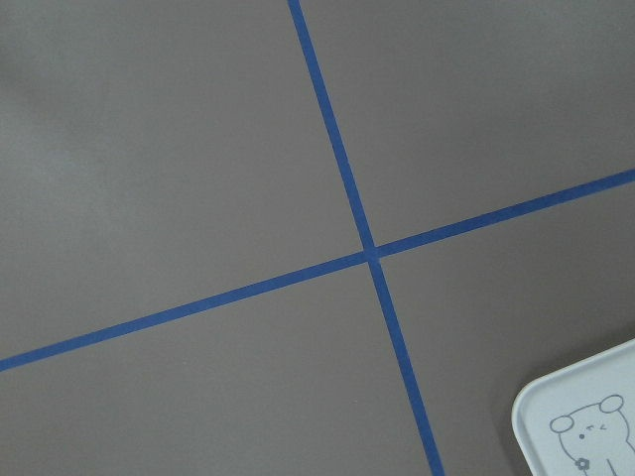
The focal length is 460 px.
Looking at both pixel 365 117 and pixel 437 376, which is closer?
pixel 437 376

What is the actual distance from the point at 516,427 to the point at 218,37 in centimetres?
42.1

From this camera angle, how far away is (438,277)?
1.263ft

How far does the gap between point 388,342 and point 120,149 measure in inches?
11.69

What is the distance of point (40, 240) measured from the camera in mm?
423

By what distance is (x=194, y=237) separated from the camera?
40.9cm

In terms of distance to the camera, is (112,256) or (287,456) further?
(112,256)

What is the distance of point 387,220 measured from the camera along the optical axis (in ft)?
1.293

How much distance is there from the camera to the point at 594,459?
0.356 m

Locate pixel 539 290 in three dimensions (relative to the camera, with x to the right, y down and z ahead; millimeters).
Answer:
(180, 40, 376)

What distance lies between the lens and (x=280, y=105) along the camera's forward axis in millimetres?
415

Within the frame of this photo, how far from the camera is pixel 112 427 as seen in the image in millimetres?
398

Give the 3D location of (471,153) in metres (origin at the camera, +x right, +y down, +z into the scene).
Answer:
(0.131, -0.075, 0.393)

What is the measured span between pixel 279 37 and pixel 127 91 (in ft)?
0.494

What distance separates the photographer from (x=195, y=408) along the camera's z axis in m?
0.393

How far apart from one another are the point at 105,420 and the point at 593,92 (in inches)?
19.81

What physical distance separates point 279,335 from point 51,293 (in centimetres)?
21.2

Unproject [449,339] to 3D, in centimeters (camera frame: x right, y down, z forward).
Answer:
(10.8, 8.1, 37.9)

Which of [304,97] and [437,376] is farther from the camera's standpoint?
[304,97]

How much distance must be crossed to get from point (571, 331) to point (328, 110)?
10.76 inches

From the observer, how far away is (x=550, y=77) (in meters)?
0.393
